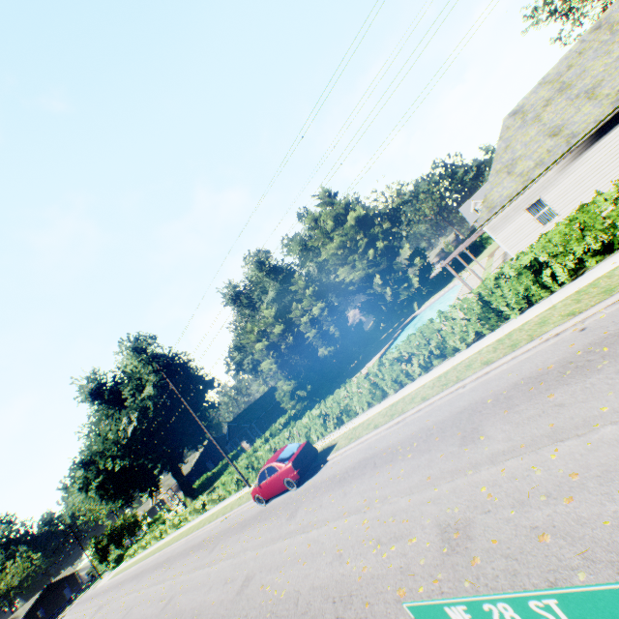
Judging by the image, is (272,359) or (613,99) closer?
(613,99)

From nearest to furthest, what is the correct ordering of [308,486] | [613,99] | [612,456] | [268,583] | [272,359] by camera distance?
[612,456] < [268,583] < [308,486] < [613,99] < [272,359]

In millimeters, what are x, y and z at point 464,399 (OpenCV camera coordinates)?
(4655, 2712, 9281)

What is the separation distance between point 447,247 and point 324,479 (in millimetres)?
68721

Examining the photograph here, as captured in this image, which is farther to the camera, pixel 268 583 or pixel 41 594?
pixel 41 594

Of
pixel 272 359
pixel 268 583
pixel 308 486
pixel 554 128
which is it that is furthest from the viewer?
pixel 272 359

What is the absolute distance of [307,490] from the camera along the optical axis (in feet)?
42.8

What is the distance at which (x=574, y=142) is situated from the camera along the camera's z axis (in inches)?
631

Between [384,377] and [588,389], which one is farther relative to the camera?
[384,377]

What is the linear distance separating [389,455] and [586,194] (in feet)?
57.6

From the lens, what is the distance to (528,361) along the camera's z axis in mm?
8398

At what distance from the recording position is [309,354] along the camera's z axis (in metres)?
38.6

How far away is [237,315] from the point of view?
65.8 metres

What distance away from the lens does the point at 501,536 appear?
4566mm

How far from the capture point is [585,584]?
1057mm

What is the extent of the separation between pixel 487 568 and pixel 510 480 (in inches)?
61.7

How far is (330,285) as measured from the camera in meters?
73.8

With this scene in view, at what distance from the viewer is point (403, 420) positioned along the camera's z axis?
11648mm

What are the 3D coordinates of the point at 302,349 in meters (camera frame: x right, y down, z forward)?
(-0.90, 4.98, 38.38)

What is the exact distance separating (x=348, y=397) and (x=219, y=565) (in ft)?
30.9

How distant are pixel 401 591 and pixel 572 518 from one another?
9.43ft

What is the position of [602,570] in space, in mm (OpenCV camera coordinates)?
(3163, 2818, 3346)

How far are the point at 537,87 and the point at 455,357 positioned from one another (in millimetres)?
19419
